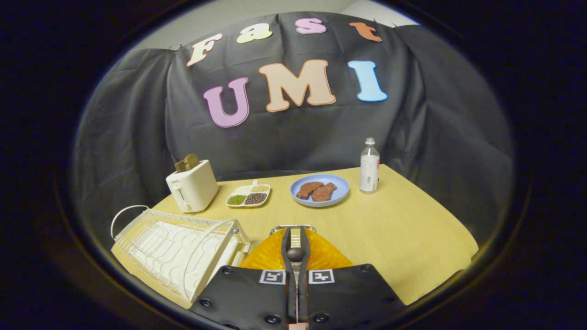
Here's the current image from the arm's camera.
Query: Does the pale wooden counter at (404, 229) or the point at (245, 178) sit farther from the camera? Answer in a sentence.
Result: Between the point at (245, 178) and the pale wooden counter at (404, 229), the one that lies farther from the camera is the point at (245, 178).
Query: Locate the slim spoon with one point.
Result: I can't tell, because I don't see any slim spoon.
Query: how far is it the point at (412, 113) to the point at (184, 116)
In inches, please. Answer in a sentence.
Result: Taking depth into account, the point at (412, 113) and the point at (184, 116) are 57.9 inches apart.
